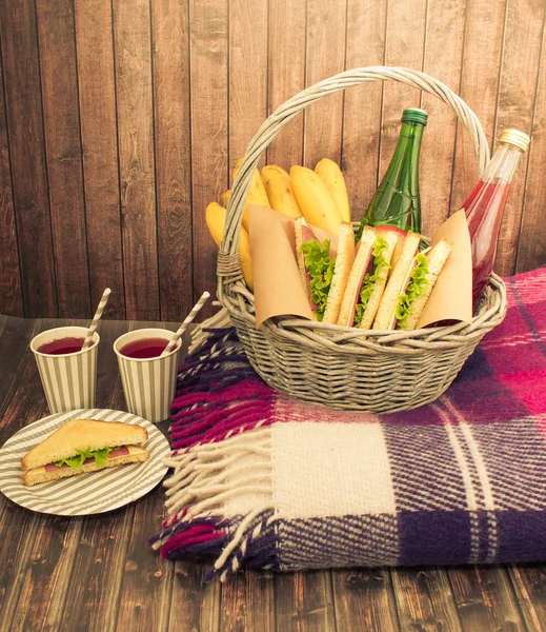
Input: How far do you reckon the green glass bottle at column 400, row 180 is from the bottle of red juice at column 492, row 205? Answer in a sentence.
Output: From the green glass bottle at column 400, row 180 to the bottle of red juice at column 492, row 205 it is 0.14 metres.
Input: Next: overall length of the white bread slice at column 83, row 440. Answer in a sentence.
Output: The estimated length of the white bread slice at column 83, row 440 is 0.15 metres.
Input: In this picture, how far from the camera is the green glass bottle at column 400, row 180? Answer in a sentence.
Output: The picture puts the green glass bottle at column 400, row 180 at a depth of 1.34 metres.
